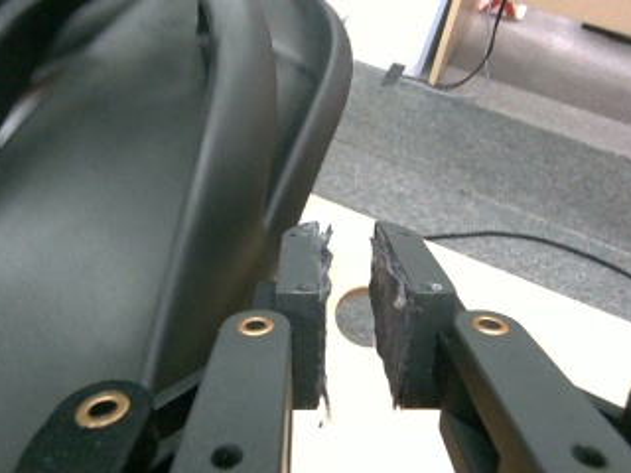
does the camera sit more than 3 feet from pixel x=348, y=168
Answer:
yes
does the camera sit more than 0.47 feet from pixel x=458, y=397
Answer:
no
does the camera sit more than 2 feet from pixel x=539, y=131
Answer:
yes
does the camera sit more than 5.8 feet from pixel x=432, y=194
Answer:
no
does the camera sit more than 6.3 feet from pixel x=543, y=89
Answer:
no
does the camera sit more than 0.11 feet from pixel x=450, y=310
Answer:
yes
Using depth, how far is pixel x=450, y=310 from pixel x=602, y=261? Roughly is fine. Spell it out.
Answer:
four feet
